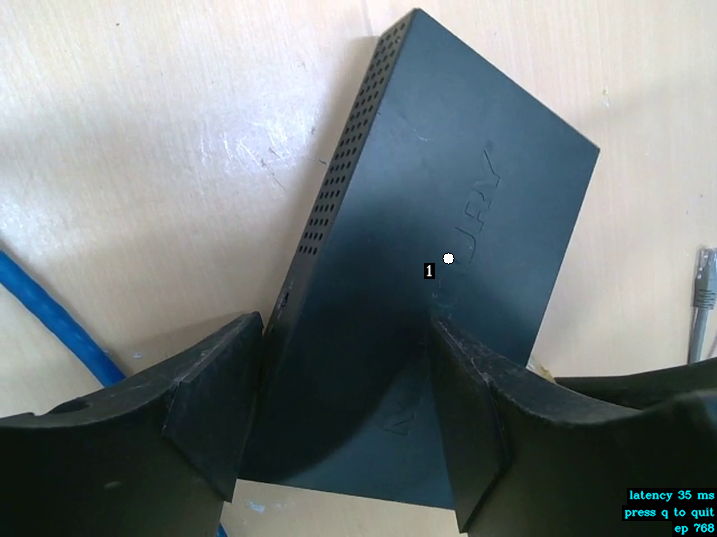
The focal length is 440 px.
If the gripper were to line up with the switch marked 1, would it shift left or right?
right

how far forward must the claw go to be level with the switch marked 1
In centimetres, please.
1.7

